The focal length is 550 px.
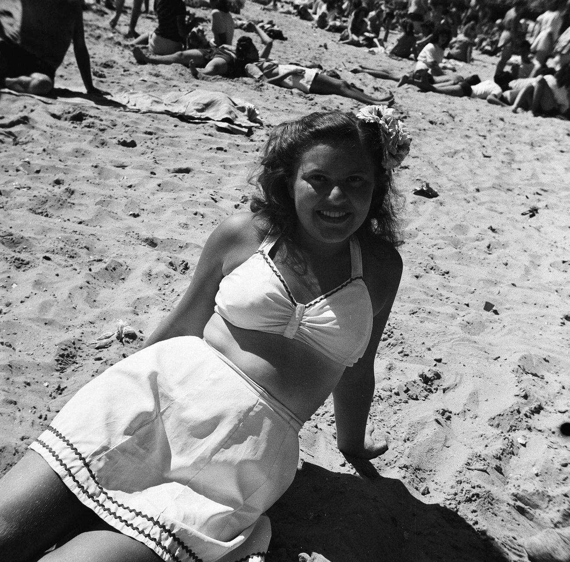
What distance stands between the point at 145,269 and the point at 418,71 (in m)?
7.12

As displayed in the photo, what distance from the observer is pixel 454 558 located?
6.22ft

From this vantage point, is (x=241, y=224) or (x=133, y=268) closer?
(x=241, y=224)

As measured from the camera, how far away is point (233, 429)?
5.05 ft

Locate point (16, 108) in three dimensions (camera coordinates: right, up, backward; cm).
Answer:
(-242, 156, -495)

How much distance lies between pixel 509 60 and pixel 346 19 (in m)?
4.64

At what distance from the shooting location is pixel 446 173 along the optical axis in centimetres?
523

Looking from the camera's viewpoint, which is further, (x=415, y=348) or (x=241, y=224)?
(x=415, y=348)

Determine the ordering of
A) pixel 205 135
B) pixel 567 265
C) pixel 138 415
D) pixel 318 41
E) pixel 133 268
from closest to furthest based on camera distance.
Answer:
pixel 138 415 → pixel 133 268 → pixel 567 265 → pixel 205 135 → pixel 318 41

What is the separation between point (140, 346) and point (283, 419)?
1213mm

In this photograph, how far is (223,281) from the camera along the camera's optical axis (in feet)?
5.81

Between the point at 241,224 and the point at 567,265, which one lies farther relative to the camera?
the point at 567,265

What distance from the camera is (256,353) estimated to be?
1662 mm

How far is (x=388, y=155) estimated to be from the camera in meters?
1.83

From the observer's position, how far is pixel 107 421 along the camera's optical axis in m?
1.52

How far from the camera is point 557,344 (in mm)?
3076

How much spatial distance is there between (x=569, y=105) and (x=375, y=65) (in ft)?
11.5

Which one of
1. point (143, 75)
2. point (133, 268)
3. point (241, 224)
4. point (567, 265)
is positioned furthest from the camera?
point (143, 75)

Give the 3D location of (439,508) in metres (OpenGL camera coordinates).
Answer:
(0.59, -0.86, -2.08)

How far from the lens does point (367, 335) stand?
173 centimetres

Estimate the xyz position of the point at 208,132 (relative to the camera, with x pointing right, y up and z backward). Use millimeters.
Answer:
(-723, 1405, -5195)

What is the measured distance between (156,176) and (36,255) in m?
1.38

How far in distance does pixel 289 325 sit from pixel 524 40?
11.4 metres
